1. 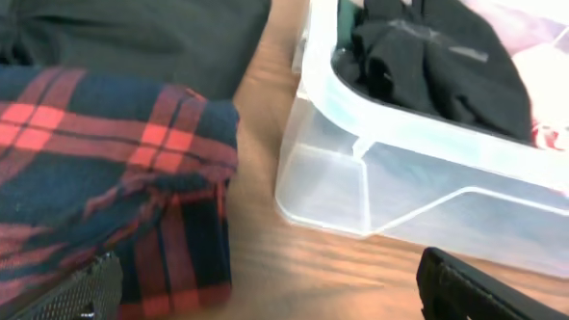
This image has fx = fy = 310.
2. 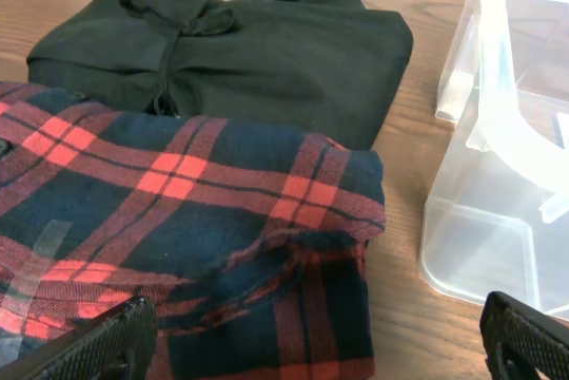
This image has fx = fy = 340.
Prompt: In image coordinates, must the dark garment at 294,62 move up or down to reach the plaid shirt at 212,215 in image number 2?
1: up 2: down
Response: 2: down

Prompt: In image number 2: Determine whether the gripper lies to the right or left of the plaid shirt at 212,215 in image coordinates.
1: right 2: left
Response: 1: right

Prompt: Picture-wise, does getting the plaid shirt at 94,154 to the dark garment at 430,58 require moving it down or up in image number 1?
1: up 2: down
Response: 1: up

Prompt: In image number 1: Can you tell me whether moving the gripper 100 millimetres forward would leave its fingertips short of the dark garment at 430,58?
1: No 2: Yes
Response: 2: Yes

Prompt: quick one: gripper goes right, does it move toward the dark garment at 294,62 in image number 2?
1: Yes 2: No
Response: 2: No

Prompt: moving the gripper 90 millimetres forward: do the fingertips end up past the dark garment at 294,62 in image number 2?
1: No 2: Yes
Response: 1: No

